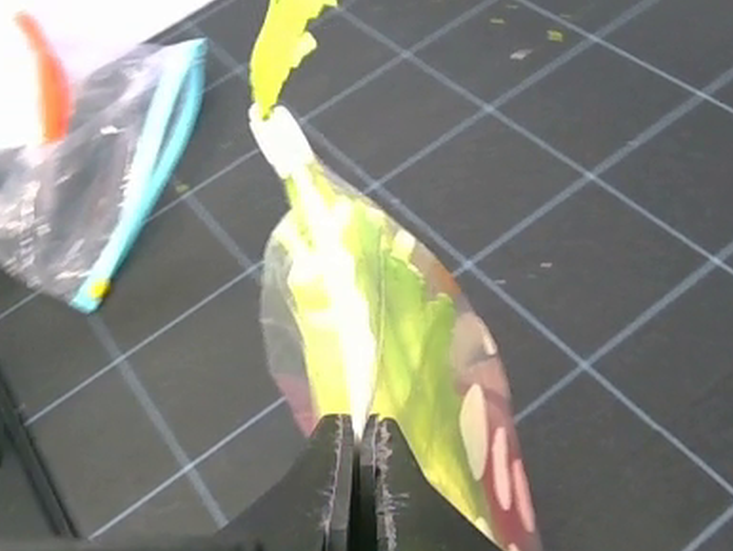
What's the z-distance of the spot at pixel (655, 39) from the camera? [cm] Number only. 57.9
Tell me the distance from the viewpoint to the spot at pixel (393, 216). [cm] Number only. 52.4
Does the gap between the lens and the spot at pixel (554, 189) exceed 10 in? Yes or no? yes
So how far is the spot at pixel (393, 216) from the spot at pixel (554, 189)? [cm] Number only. 11.1
